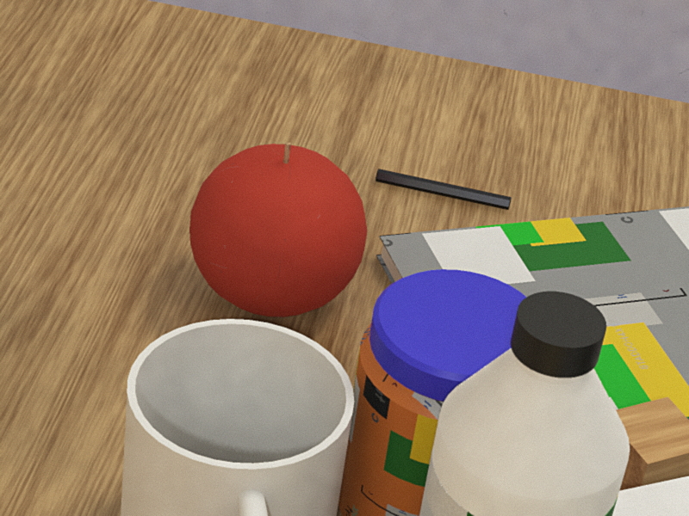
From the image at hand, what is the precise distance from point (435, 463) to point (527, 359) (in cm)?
5.9

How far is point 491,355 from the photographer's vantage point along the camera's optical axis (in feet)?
2.099

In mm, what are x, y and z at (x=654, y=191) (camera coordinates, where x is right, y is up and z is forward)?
(172, 37, 942)

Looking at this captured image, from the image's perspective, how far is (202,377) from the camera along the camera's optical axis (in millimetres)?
690

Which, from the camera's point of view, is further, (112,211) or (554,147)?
(554,147)

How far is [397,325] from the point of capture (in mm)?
648

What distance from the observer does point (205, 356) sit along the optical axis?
26.90 inches

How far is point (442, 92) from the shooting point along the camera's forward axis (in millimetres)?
1003

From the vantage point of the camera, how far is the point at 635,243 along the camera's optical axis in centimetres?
87.3

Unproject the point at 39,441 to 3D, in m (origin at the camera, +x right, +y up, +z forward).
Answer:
(-0.131, -0.079, 0.725)

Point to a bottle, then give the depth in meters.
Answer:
(532, 424), 0.562 meters

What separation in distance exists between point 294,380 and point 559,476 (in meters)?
0.155

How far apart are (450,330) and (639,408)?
0.128 meters

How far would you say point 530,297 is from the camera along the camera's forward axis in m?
0.568

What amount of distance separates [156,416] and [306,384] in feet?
0.203

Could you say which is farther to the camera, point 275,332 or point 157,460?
point 275,332

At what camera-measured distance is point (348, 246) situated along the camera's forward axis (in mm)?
780

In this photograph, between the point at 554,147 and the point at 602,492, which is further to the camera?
the point at 554,147
